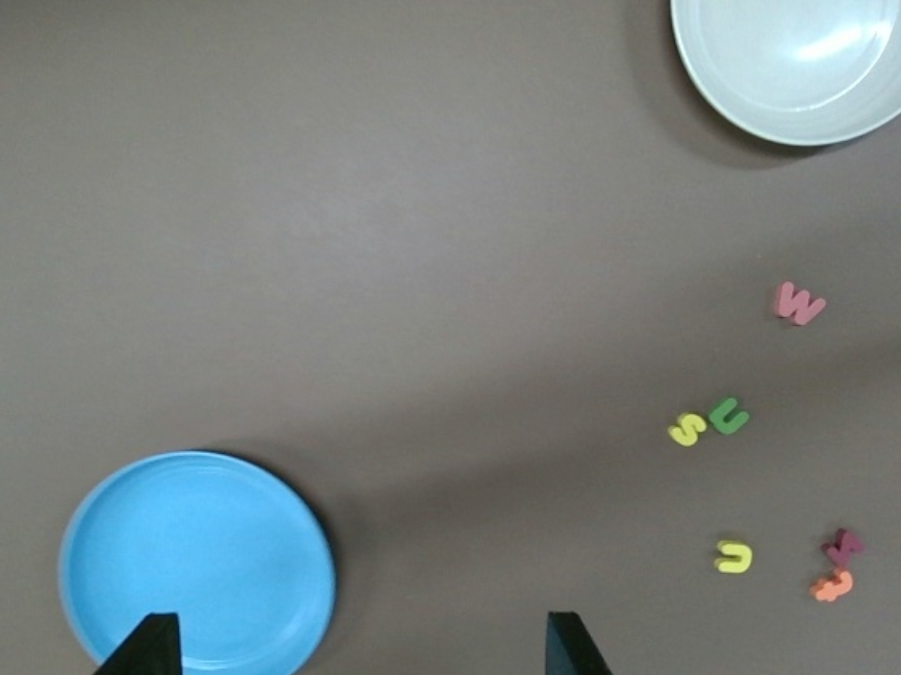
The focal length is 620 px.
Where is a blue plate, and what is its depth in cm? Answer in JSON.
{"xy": [196, 535], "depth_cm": 46.7}
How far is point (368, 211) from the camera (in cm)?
43.8
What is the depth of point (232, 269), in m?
0.443
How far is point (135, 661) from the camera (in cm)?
12.5
